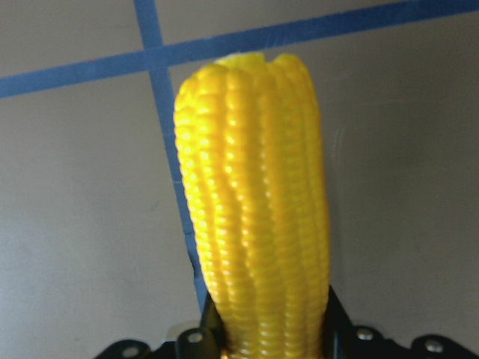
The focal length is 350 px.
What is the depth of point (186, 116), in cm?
10.5
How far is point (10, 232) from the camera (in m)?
0.19
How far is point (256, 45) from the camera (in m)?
0.16
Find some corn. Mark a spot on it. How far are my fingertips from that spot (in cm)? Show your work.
Where the fingertips would meet: at (268, 304), depth ≈ 16.0 cm
Corn: at (248, 132), depth ≈ 10.0 cm
Ahead = object depth - fingertip depth = 10.0 - 16.0 = -6.0 cm
Right of the fingertips ≈ -1.0 cm
Down from the fingertips ≈ -7.2 cm
Straight-line distance = sqrt(ahead^2 + right^2 + down^2) = sqrt((-6.0)^2 + (-1.0)^2 + (-7.2)^2) = 9.4 cm
